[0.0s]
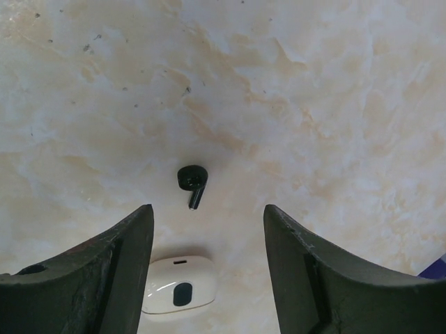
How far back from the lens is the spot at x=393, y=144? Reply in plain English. 9.1in from the camera.
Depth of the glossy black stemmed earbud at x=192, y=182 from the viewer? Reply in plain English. Estimated at 7.0in.
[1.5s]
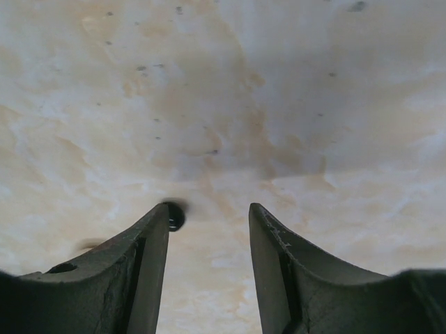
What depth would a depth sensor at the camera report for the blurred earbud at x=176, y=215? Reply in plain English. The depth is 6.8in.
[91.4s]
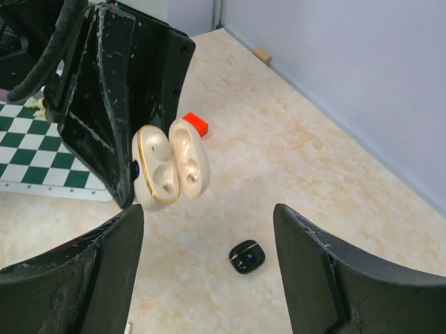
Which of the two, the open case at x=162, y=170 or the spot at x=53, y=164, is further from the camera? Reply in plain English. The spot at x=53, y=164 is deeper.
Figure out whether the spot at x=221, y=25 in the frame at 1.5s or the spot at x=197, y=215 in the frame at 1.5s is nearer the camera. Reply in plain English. the spot at x=221, y=25 in the frame at 1.5s
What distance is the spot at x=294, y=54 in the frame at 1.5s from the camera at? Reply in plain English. 4.7in from the camera.
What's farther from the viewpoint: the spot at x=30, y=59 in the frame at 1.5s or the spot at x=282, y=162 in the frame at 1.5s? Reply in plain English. The spot at x=282, y=162 in the frame at 1.5s, by depth.
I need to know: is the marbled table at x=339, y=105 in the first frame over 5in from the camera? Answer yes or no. Yes
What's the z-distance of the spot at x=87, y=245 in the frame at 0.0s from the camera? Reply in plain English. Close to 3.6in.
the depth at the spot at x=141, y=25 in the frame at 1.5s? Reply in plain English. 4.3in from the camera.
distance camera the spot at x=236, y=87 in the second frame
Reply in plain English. Close to 5.0in.
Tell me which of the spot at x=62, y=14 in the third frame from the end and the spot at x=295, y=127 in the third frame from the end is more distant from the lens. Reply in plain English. The spot at x=295, y=127 in the third frame from the end sits farther back.
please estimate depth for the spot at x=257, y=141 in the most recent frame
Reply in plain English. Looks like 24.7in.
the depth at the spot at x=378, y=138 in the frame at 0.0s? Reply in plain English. Looks like 8.8in.
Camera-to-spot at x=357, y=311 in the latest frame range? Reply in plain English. 2.5in or so.
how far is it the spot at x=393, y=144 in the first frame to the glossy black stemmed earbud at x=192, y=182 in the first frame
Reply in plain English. Roughly 6.3in.
